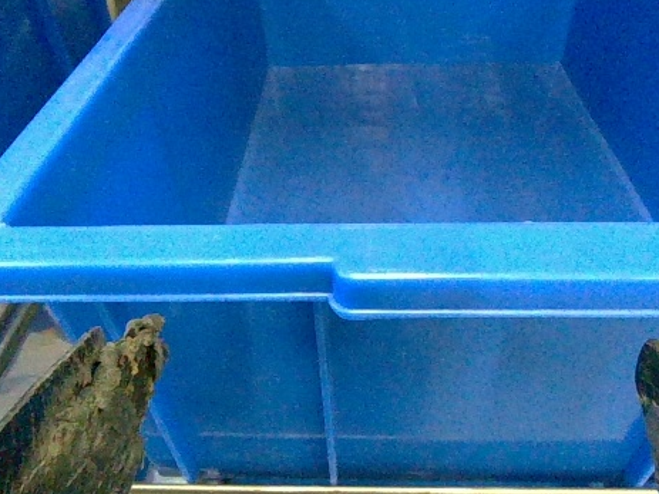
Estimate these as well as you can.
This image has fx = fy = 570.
How much is the distance from the point at (249, 221) to the point at (10, 238) in m? Round it.
0.28 m
How far into the scene is the point at (10, 238), counting from the camera in m? Round it.
0.16 m
Would you say the point at (433, 140) lies more than 1 m from where the camera is?
no
Which is closest to the camera between the point at (301, 17) and the point at (249, 221)?
the point at (249, 221)
